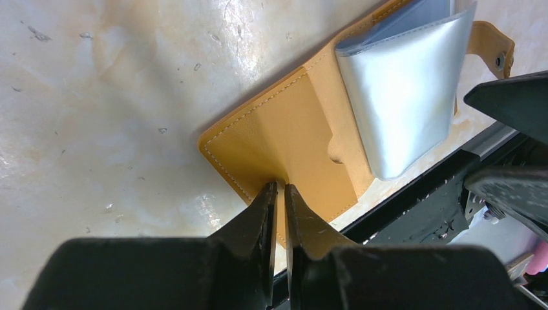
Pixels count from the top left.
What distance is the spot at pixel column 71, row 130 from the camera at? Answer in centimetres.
9.5 centimetres
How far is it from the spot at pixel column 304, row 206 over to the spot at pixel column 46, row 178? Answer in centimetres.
9.4 centimetres
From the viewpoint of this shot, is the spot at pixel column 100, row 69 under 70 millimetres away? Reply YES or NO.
NO
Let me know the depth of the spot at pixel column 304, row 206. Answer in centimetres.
10.8 centimetres
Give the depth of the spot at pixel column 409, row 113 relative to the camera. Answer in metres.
0.153 metres
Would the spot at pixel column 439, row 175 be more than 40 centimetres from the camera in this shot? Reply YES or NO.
NO
